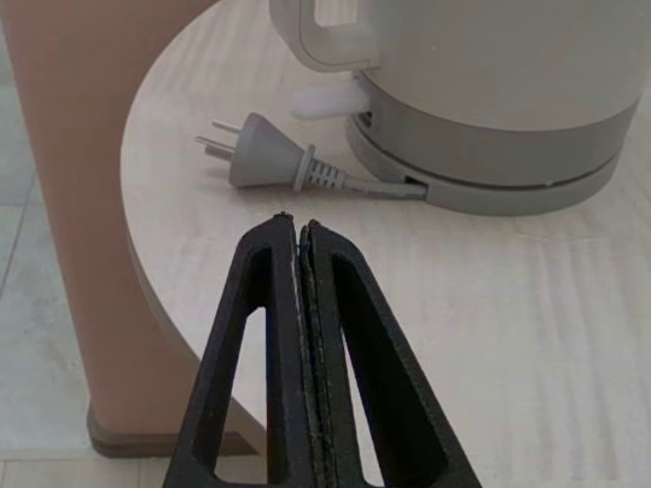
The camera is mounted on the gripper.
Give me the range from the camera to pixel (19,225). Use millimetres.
1534 mm
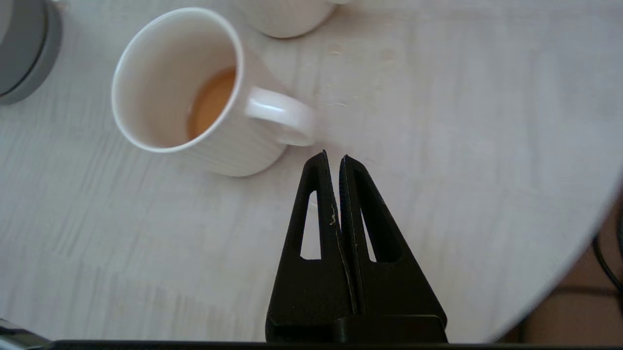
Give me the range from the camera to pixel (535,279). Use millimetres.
196 mm
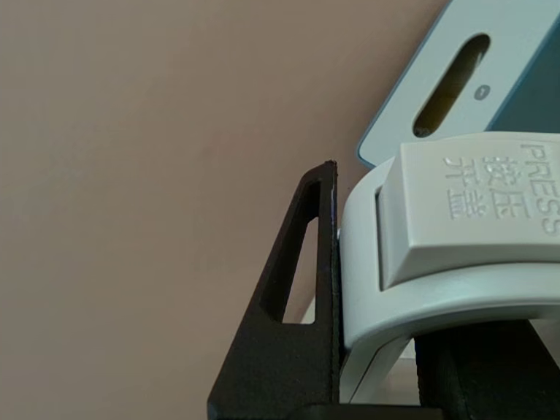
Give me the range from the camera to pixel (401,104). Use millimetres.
424 mm
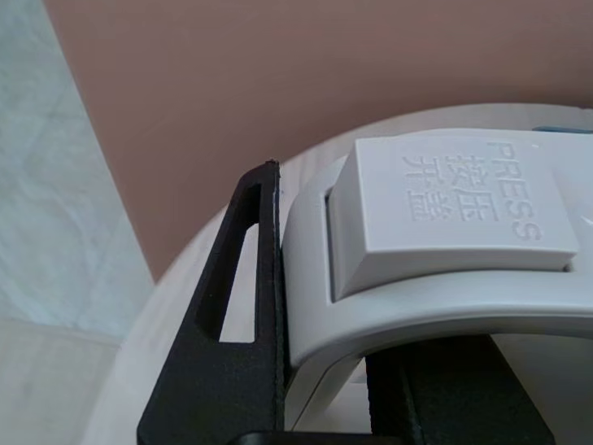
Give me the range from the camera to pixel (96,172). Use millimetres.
1371 mm
